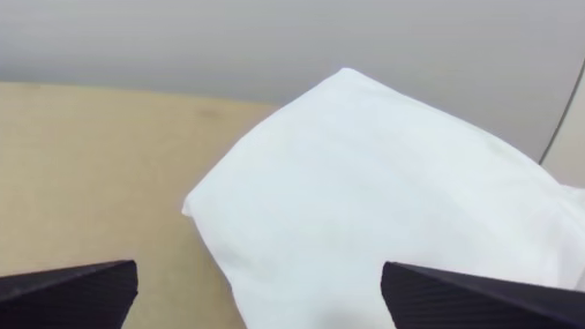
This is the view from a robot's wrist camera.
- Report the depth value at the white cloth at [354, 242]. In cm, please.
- 21.2 cm.
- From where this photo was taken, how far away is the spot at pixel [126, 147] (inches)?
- 16.7 in.
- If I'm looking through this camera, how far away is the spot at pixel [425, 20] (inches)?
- 20.4 in.
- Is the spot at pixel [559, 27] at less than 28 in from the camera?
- Yes.
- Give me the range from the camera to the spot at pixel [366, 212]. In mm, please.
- 230 mm.
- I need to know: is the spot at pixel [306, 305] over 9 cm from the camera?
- Yes.
